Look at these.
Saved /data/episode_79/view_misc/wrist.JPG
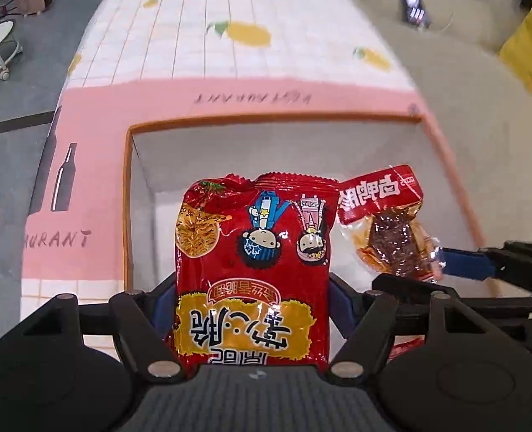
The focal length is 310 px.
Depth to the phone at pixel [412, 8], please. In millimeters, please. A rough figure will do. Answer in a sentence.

The depth is 636 millimeters.

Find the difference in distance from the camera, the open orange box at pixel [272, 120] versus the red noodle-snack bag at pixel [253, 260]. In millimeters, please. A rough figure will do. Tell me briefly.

Close to 137 millimeters.

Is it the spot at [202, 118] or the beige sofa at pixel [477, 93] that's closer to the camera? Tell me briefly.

Should be the spot at [202, 118].

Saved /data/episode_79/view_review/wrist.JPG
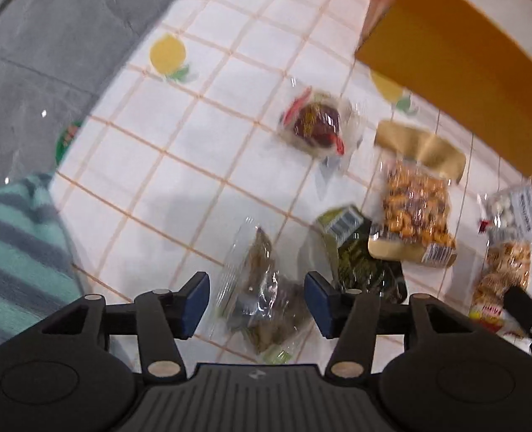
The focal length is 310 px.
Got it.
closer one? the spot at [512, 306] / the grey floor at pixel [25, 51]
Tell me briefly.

Closer: the spot at [512, 306]

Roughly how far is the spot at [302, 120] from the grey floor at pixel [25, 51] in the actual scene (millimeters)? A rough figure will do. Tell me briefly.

About 867 millimeters.

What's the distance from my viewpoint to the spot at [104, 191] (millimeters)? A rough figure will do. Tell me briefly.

Approximately 191 millimeters.

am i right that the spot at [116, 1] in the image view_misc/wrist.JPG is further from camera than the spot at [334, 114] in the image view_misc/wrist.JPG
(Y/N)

Y

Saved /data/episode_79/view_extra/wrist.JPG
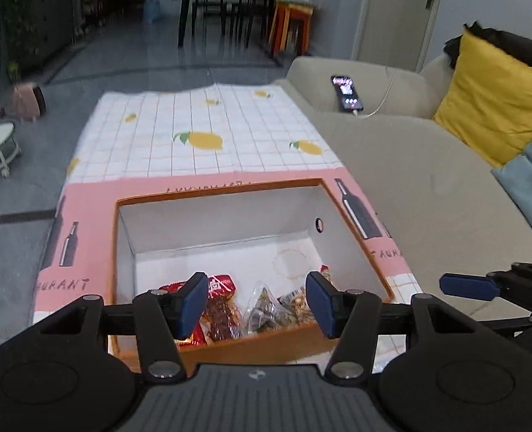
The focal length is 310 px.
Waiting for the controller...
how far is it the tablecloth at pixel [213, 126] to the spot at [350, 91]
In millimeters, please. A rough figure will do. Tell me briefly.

Just about 495 millimeters.

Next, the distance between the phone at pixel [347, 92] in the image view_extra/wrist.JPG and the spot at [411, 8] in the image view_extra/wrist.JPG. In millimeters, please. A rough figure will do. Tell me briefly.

Looks like 2057 millimeters.

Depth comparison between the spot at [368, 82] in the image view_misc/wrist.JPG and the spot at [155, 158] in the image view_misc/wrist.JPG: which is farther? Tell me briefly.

The spot at [368, 82] in the image view_misc/wrist.JPG, I'd say.

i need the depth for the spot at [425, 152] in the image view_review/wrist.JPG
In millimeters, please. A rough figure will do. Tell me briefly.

Roughly 225 millimeters from the viewpoint.

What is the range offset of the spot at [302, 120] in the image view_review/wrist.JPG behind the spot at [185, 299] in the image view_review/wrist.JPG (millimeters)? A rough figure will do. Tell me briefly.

86 millimeters more distance.

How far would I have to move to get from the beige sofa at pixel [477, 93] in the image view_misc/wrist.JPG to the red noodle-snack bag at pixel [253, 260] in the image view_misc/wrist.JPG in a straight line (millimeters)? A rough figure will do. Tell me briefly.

Roughly 703 millimeters.

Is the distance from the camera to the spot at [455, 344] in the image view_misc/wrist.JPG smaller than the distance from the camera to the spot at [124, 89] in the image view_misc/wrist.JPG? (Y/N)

Y

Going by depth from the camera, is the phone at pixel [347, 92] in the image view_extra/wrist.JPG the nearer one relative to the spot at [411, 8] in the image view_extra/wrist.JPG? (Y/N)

Y

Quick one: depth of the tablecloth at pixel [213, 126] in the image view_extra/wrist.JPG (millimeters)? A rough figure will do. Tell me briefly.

Around 751 millimeters.

